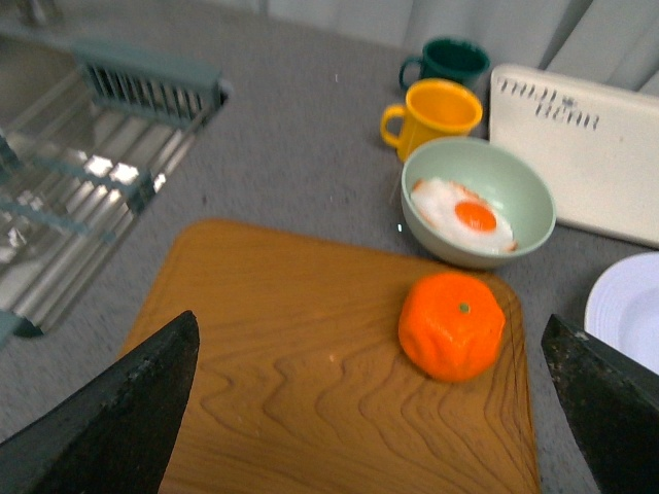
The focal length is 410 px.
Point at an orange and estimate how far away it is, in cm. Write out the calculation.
Position in the image: (451, 321)
Endpoints: (438, 379), (464, 274)
Size in the image = √((464 - 438)² + (379 - 274)²) = 108 px
Physical size ≈ 7.4 cm
Depth = focal length · physical size / size in the image = 410 · 7.4 / 108 = 28.1 cm
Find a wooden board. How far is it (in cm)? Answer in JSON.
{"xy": [310, 400], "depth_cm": 28.4}
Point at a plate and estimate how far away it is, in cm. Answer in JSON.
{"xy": [623, 298], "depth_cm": 33.7}
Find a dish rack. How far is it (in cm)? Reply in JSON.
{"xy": [90, 153], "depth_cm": 49.5}
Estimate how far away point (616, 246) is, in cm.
41.2
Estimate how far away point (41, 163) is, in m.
0.475
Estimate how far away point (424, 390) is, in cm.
29.6
